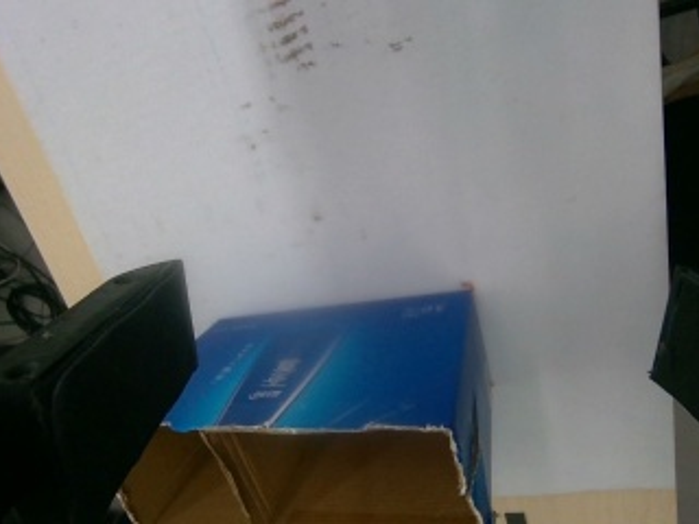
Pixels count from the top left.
Let me check the distance from pixel (x=582, y=407) to pixel (x=400, y=118). Report lengths in centimeters. Format: JSON Answer: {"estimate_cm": 28.7}
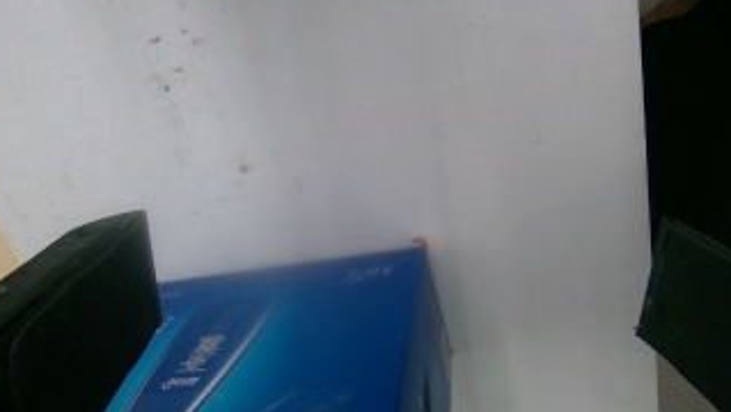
Let me check the distance from pixel (x=299, y=179) to pixel (x=413, y=83). Report lengths in centimeters. Format: JSON Answer: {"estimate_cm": 10.4}
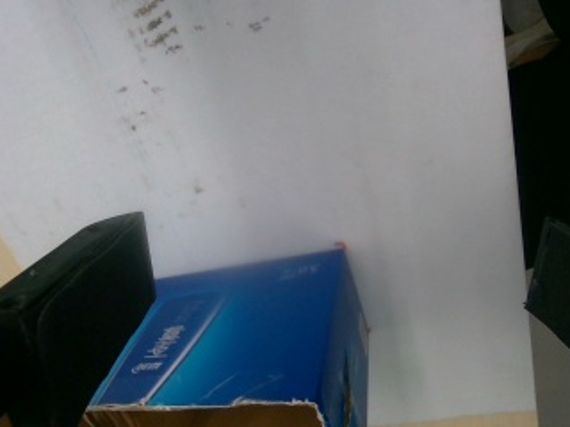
Let me check the distance from pixel (x=57, y=16) to pixel (x=472, y=394). Report lengths in centimeters. Format: JSON Answer: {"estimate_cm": 50.9}
